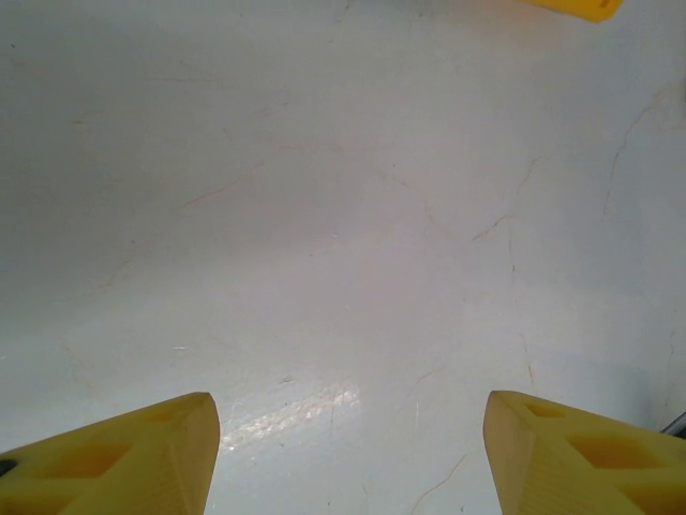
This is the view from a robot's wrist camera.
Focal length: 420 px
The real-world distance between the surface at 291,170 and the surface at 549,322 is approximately 0.224 m.
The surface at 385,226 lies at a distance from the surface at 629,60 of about 0.313 m.
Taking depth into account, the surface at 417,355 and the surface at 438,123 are 0.132 m apart.
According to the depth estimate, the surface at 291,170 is 0.191 m from the camera.
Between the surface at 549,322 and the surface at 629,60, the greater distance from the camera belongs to the surface at 629,60.
